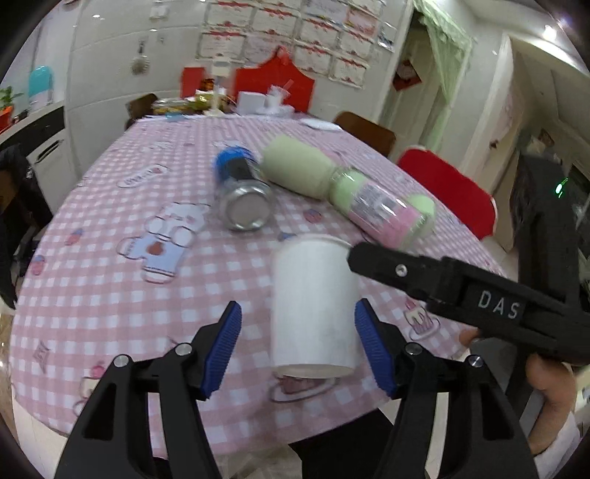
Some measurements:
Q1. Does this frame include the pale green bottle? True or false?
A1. true

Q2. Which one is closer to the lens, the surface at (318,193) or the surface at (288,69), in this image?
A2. the surface at (318,193)

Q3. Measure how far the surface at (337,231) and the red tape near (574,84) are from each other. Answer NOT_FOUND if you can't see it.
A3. NOT_FOUND

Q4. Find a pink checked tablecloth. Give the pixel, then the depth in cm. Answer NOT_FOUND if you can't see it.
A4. (111,280), 16.2 cm

